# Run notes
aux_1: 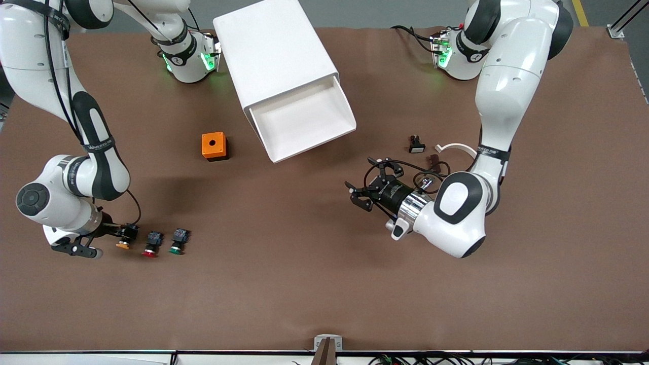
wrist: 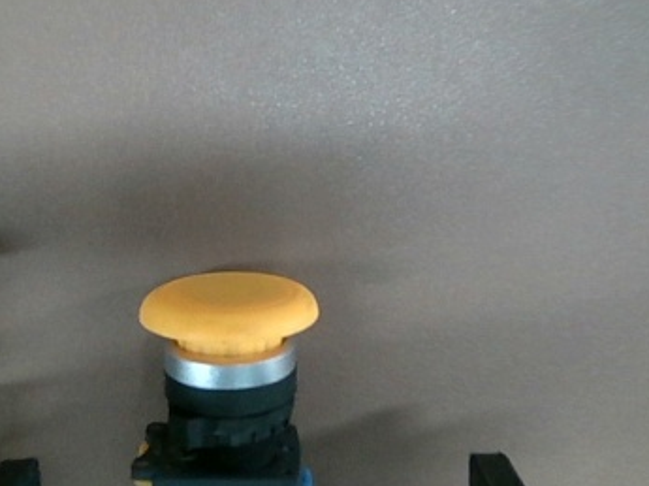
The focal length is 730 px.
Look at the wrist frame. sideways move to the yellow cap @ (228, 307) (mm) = 6 to the left
